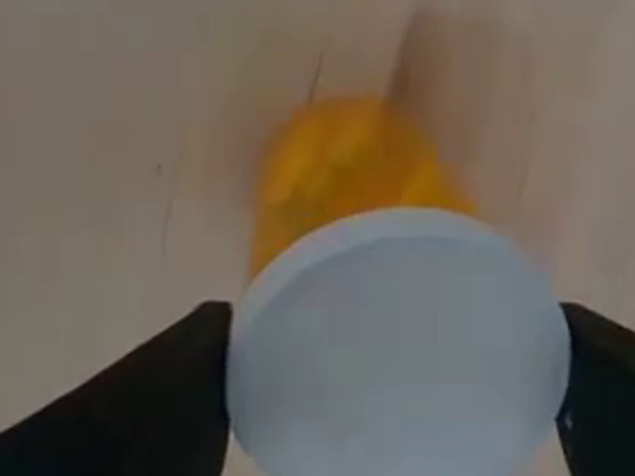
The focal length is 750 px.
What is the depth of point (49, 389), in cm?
16.3
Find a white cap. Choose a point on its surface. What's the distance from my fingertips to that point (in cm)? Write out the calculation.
Where the fingertips would meet: at (401, 346), depth ≈ 11.0 cm
White cap: at (396, 363), depth ≈ 8.9 cm
Forward = object depth - fingertip depth = 8.9 - 11.0 = -2.1 cm
Right of the fingertips ≈ -0.3 cm
Down from the fingertips ≈ -0.1 cm
Total distance = sqrt(forward^2 + right^2 + down^2) = sqrt((-2.1)^2 + (-0.3)^2 + (-0.1)^2) = 2.1 cm
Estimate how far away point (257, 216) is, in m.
0.153
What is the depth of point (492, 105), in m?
0.159
